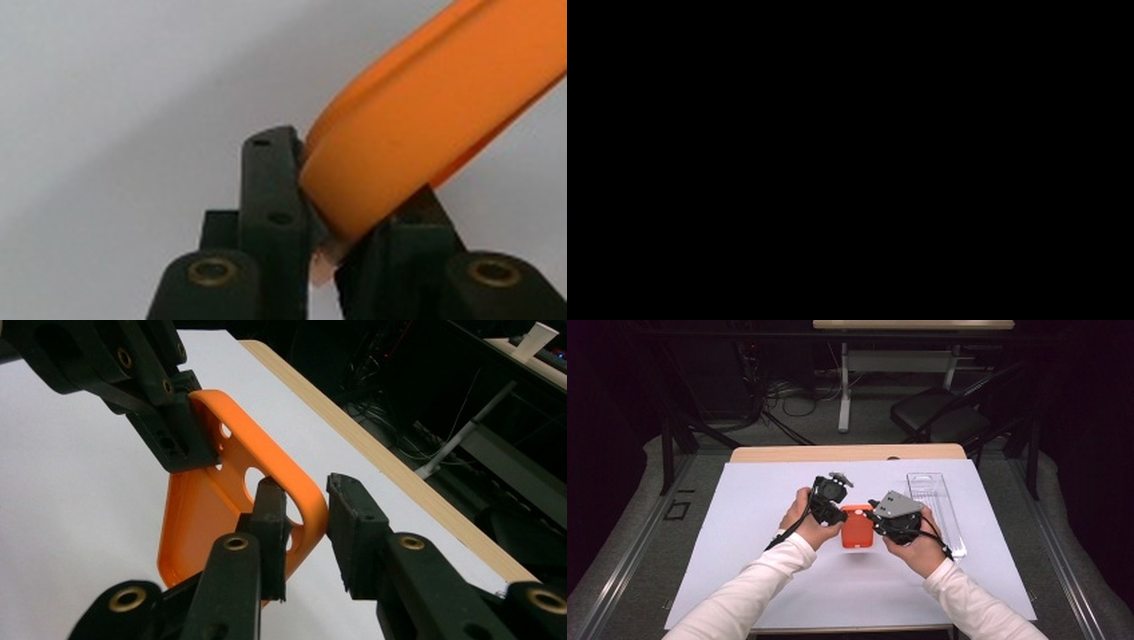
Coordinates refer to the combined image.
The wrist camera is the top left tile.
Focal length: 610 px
> Are the camera and the surface at [147, 246] separated by more than 6 in? Answer yes or no.
yes
> Straight-line distance, the case at [531, 43] to the surface at [251, 46], in inches?
7.0 in
> Depth reading at the case at [531, 43], in inches?
3.5 in
> Compute the depth of the surface at [528, 147] in camera coordinates. Give it in inches.
9.8 in
